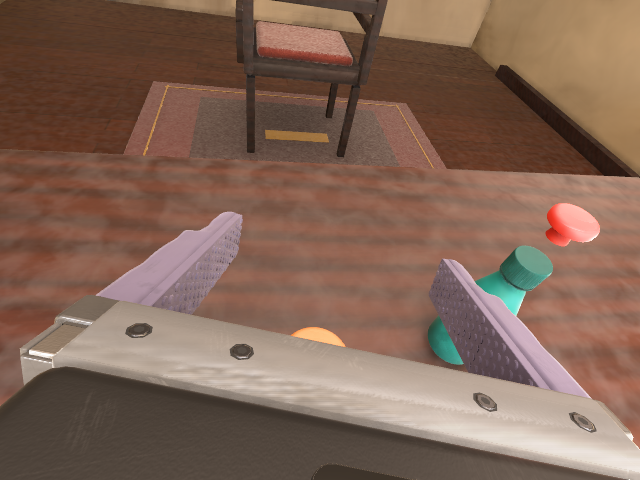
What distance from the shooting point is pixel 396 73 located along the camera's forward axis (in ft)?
10.268

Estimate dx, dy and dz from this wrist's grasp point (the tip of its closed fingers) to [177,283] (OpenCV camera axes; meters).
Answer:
(-0.056, 0.005, -0.078)

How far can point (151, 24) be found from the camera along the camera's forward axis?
118.20 inches

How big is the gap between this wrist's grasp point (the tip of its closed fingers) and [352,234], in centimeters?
33.5

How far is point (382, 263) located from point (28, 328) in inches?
16.85

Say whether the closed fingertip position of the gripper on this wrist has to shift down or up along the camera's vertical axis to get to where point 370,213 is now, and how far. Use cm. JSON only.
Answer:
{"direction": "up", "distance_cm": 5.3}

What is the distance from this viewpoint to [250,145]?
1.882 meters

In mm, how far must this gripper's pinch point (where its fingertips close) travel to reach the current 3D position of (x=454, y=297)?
63

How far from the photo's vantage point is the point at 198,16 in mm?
3322

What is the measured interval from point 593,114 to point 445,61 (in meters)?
1.564

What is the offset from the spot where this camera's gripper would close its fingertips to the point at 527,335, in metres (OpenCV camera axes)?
(0.065, 0.026, -0.066)

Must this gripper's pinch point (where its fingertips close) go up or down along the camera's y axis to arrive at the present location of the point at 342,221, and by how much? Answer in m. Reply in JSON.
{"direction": "up", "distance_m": 0.039}

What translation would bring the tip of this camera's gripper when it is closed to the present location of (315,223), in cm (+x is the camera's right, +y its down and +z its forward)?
(-1.7, -3.5, 33.6)

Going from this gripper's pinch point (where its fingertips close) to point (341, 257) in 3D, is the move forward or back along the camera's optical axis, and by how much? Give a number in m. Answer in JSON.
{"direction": "forward", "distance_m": 0.298}

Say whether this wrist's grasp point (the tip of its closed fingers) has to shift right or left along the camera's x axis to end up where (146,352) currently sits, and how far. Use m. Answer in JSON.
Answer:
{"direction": "left", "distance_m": 0.042}

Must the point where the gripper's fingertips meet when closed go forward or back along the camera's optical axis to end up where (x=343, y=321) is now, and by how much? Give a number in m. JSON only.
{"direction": "forward", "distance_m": 0.230}

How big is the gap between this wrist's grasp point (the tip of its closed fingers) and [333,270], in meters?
0.282

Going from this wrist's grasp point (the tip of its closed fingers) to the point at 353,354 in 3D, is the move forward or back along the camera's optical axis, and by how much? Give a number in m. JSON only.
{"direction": "back", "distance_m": 0.112}

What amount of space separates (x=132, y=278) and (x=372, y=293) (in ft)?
1.237

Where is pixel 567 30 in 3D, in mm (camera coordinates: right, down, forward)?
(2103, -1780, 2817)
